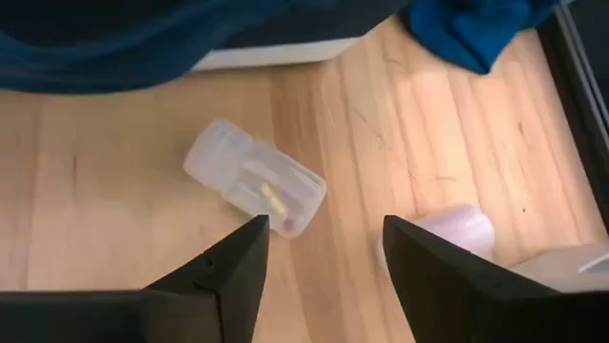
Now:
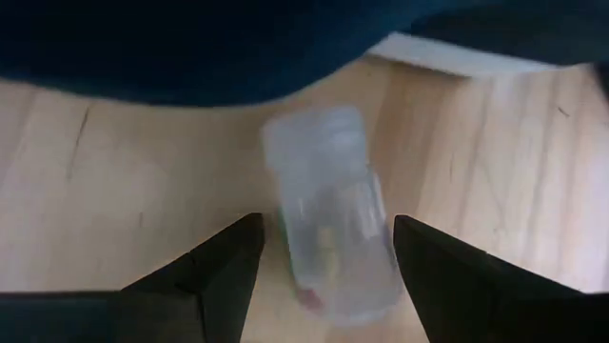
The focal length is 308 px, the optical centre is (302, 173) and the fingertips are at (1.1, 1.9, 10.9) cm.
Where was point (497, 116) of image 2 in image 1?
[351, 78]
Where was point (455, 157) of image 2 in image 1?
[334, 113]
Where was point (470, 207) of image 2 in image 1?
[356, 141]
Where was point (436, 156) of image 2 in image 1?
[321, 116]
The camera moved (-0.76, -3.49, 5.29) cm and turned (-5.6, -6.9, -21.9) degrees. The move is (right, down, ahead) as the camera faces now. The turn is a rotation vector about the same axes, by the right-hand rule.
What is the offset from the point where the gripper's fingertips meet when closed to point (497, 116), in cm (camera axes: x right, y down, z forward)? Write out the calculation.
Same point in image 1: (351, 78)
Lens distortion: small
With the camera's turn undone = (351, 78) rotated by (5.6, 6.9, 21.9) degrees = (432, 75)
Shift in x = 432 - 497 = -65 px
Pixels from centre = 432 - 302 = 130 px
Depth = (focal length * move right - pixels from centre * move ahead) / shift = (308 * (-0.76) - 130 * 5.29) / (-65) = (-234.08 - 687.7) / (-65) = -921.78 / (-65) = 14.2 cm
Right of the camera = (x - centre x) * depth / focal length = (497 - 302) * 14.2 / 308 = 9.0 cm
Down from the camera = (y - centre y) * depth / focal length = (116 - 173) * 14.2 / 308 = -2.6 cm
From the fingertips = (right, down, depth) - fingertips = (9.0, -2.6, 14.2) - (1.1, 1.9, 10.9) = (7.9, -4.5, 3.3) cm
Between the fingers? no
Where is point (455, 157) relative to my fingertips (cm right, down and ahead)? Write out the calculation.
Same point in image 1: (334, 113)
Lens distortion: small
With the camera's turn undone = (334, 113) rotated by (5.6, 6.9, 21.9) degrees = (400, 104)
Shift in x = 400 - 455 = -55 px
Pixels from centre = 400 - 302 = 98 px
Depth = (focal length * move right - pixels from centre * move ahead) / shift = (308 * (-0.76) - 98 * 5.29) / (-55) = (-234.08 - 518.42) / (-55) = -752.5 / (-55) = 13.7 cm
Right of the camera = (x - centre x) * depth / focal length = (455 - 302) * 13.7 / 308 = 6.8 cm
Down from the camera = (y - centre y) * depth / focal length = (157 - 173) * 13.7 / 308 = -0.7 cm
From the fingertips = (right, down, depth) - fingertips = (6.8, -0.7, 13.7) - (1.1, 1.9, 10.9) = (5.7, -2.6, 2.8) cm
Between the fingers? no
